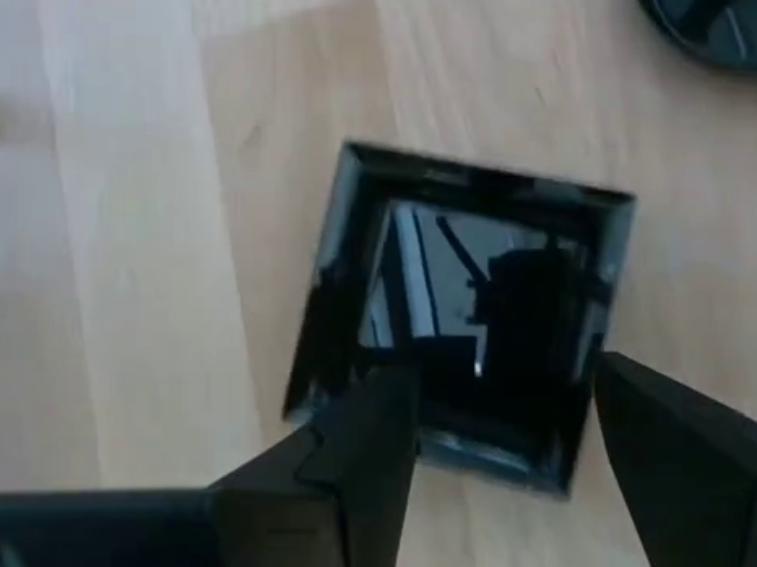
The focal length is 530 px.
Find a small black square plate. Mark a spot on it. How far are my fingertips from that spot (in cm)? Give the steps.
Where the fingertips would meet: pixel (501, 372), depth ≈ 11.0 cm
Small black square plate: pixel (465, 299), depth ≈ 11.7 cm
Ahead = object depth - fingertip depth = 11.7 - 11.0 = 0.7 cm
Right of the fingertips ≈ -0.7 cm
Down from the fingertips ≈ -1.5 cm
Distance = sqrt(ahead^2 + right^2 + down^2) = sqrt(0.7^2 + (-0.7)^2 + (-1.5)^2) = 1.8 cm
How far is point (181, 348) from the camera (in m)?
0.13
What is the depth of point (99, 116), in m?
0.14
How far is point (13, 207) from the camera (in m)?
0.14
